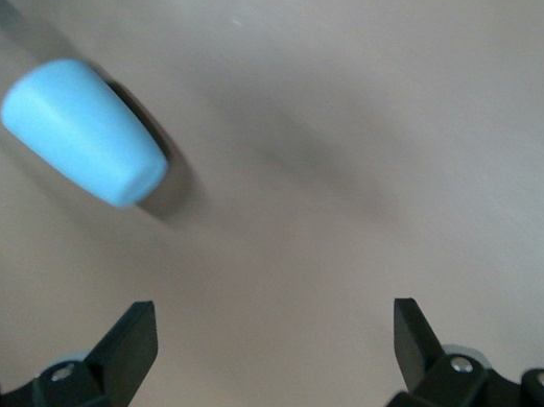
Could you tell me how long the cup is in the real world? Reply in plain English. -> Roughly 12.1 cm.
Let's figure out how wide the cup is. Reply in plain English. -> That'd be about 6.8 cm.
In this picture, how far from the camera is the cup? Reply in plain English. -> It's 28.3 cm away.
